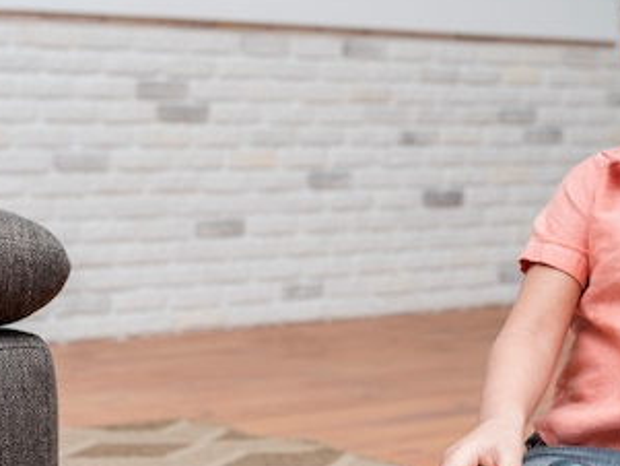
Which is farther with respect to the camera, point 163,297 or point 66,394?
point 163,297

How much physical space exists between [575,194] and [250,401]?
1.91 meters

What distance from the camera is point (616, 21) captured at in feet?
15.9

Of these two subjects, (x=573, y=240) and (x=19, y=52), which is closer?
(x=573, y=240)

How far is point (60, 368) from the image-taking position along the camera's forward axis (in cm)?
353

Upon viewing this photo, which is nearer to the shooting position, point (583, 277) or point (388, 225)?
point (583, 277)

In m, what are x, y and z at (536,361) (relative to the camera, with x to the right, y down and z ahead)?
(0.16, 0.09, 1.22)

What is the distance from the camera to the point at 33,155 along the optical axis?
385 cm

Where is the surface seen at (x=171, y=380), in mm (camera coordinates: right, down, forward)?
(-270, 289, 3380)

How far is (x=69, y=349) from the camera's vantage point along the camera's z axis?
12.5ft

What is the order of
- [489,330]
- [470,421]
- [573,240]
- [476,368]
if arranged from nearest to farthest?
[573,240], [470,421], [476,368], [489,330]

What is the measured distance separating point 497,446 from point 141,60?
2984 mm

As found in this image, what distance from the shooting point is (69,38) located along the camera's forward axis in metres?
3.88

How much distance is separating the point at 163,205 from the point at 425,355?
0.77 metres

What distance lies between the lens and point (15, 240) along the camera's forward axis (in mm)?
1296

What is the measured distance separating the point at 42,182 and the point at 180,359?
54 centimetres

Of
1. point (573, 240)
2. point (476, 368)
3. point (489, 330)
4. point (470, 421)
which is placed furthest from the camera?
point (489, 330)

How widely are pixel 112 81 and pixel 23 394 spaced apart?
8.87 ft

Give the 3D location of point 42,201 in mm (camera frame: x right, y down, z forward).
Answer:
(-599, -72, 3864)

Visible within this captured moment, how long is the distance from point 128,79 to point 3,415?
274 cm

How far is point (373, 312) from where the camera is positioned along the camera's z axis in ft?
14.6

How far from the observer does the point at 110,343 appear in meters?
3.93

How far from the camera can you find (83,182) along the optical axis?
392 cm
